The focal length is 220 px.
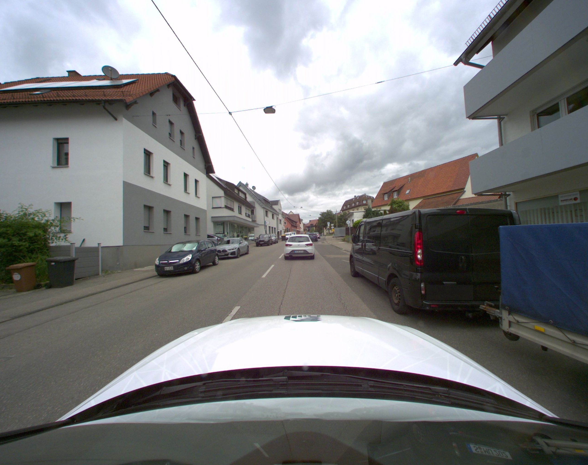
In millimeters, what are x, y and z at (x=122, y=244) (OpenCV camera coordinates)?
(-8432, 575, 11211)

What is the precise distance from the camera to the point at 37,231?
28.7ft

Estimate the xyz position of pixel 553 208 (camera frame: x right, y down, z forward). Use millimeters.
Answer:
(7982, -717, 6630)

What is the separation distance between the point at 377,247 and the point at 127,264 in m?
12.2

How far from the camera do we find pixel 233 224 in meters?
31.3

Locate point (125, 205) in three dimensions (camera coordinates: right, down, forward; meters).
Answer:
(-8.52, -1.34, 11.49)

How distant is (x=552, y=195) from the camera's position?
6.37 m

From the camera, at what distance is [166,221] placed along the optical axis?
15256 millimetres

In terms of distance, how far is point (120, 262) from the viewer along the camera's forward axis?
11167mm

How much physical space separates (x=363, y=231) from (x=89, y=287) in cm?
938

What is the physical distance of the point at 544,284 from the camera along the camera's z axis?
80.1 inches

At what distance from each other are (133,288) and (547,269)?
962 centimetres

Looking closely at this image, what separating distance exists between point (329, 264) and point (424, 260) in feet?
23.9

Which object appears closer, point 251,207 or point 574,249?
point 574,249

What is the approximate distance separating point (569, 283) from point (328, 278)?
5.70 m

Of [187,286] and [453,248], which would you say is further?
[187,286]

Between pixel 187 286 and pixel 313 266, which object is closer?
pixel 187 286

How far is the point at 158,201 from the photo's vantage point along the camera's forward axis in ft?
46.3

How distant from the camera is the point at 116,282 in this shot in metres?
8.50

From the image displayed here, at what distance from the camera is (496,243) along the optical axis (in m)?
2.49

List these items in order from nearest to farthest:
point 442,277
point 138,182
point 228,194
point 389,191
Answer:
point 442,277
point 138,182
point 228,194
point 389,191

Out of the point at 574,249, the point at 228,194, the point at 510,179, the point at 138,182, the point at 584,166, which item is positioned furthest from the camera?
the point at 228,194

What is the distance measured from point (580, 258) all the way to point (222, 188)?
29.2 meters
